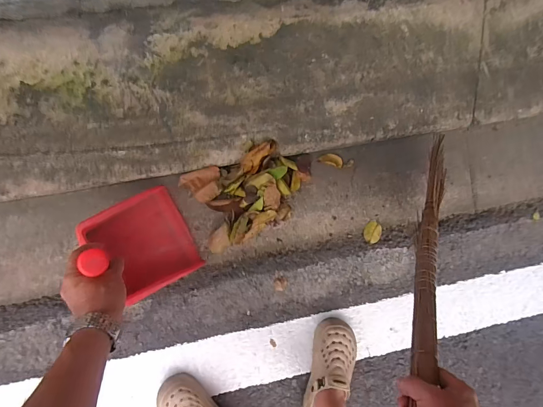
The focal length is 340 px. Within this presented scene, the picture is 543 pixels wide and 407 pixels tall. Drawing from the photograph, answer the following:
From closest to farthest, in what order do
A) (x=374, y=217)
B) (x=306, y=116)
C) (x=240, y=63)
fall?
1. (x=240, y=63)
2. (x=306, y=116)
3. (x=374, y=217)

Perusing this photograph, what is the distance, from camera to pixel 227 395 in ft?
2.894

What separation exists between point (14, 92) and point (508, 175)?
1262 mm

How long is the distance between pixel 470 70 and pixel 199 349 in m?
1.005

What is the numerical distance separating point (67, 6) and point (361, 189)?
0.792 metres

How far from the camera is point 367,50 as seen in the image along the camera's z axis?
0.804 m

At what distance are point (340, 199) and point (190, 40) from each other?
0.540 metres

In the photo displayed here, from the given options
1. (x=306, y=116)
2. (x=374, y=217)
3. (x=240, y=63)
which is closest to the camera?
(x=240, y=63)

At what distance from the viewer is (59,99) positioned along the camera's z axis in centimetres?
71.3

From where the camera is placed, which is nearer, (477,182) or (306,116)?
(306,116)

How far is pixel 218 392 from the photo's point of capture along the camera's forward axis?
2.871ft

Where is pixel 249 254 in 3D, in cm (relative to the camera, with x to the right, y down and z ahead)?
(-5.8, 13.6, 89.4)

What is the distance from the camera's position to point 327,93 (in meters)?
0.825

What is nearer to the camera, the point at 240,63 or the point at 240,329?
the point at 240,63

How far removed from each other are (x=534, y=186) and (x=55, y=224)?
4.338 ft

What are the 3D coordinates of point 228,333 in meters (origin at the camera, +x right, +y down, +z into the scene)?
(-0.113, 0.337, 0.871)

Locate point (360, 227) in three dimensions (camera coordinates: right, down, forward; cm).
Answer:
(24.9, 6.7, 93.5)

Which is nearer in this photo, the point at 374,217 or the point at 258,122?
the point at 258,122

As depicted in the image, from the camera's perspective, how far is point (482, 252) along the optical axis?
96.5 centimetres

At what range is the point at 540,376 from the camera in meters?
0.985

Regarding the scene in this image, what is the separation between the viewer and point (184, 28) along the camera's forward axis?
28.22 inches

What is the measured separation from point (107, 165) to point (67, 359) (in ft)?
1.705

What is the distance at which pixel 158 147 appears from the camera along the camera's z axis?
794mm
